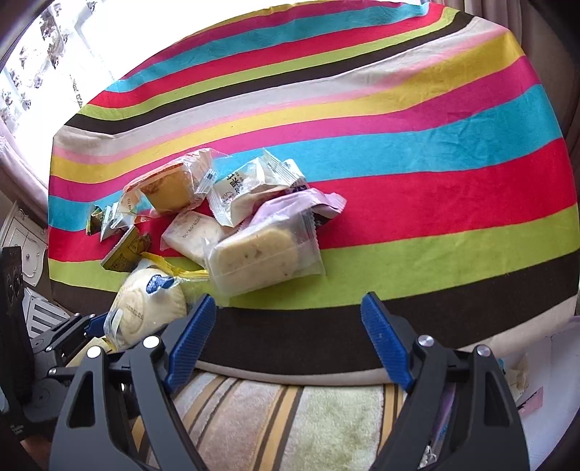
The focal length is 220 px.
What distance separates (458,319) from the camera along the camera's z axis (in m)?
0.112

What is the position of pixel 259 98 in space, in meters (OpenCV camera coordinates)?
(-0.048, -0.226, 0.308)

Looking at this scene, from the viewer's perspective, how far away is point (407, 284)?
0.135 meters

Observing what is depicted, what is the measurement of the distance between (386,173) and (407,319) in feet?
0.414

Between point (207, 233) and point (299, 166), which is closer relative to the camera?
point (207, 233)

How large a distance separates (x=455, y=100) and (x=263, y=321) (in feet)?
1.003

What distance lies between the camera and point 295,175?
17.5 centimetres

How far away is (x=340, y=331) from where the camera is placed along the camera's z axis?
0.132 m

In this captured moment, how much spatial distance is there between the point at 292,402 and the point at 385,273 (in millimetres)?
105

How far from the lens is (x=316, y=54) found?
0.312 m

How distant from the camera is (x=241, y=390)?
122mm

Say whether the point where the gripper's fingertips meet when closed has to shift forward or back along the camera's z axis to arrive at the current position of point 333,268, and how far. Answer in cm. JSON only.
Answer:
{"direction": "forward", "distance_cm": 2.5}

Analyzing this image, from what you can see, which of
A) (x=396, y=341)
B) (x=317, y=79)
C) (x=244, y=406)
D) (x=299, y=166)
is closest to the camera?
(x=396, y=341)

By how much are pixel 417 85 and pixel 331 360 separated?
1.036 ft

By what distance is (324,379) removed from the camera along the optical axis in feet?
0.387

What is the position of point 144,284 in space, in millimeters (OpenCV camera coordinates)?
(-108, 34, 140)

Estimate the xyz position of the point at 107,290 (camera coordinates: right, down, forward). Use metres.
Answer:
(-0.219, 0.062, 0.199)

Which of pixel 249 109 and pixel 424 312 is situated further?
pixel 249 109

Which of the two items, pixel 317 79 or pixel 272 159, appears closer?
pixel 272 159

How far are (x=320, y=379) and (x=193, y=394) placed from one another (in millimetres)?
87

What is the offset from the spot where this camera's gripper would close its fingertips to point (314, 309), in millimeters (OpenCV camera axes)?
(15, 10, 14)

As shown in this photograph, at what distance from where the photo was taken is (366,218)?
0.167 m

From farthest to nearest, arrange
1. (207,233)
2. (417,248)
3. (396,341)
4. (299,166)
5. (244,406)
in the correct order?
1. (299,166)
2. (207,233)
3. (417,248)
4. (244,406)
5. (396,341)

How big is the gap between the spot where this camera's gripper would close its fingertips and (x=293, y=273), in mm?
23

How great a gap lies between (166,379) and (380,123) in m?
0.287

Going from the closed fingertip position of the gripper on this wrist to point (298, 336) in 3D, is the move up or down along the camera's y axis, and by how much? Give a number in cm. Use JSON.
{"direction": "down", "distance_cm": 2.7}

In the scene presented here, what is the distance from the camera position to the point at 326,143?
0.720ft
